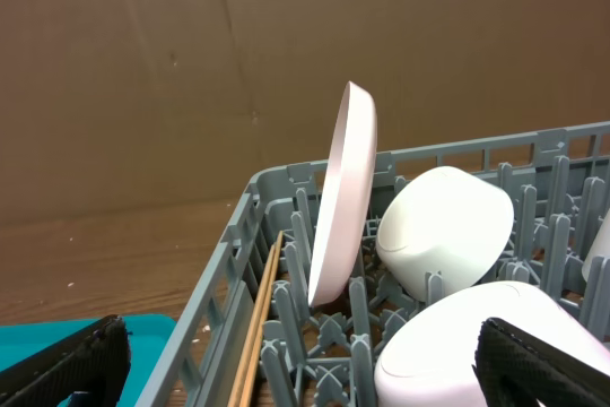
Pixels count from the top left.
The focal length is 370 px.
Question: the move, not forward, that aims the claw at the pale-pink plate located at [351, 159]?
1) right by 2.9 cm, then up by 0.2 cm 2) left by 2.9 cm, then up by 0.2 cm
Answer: 1) right by 2.9 cm, then up by 0.2 cm

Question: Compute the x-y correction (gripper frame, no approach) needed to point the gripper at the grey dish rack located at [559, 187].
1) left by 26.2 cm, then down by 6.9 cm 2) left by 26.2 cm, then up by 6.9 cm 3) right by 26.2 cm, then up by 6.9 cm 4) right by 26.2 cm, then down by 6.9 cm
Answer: 4) right by 26.2 cm, then down by 6.9 cm

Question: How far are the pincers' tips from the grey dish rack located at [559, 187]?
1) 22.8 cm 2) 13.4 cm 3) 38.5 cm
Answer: 3) 38.5 cm

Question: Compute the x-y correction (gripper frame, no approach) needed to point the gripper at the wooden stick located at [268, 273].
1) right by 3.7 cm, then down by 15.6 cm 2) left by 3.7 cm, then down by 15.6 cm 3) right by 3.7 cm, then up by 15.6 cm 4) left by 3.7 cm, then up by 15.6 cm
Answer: 2) left by 3.7 cm, then down by 15.6 cm

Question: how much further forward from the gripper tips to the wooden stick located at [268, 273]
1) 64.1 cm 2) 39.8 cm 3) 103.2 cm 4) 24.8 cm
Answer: 4) 24.8 cm

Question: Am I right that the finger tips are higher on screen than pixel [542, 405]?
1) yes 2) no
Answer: 1) yes

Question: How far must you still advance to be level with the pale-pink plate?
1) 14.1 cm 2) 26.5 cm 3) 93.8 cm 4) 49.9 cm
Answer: 1) 14.1 cm

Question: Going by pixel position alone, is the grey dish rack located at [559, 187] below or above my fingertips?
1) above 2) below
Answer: 1) above

